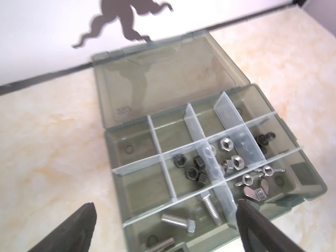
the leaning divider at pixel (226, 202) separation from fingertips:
166 millimeters.
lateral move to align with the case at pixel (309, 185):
Right by 239 millimeters.
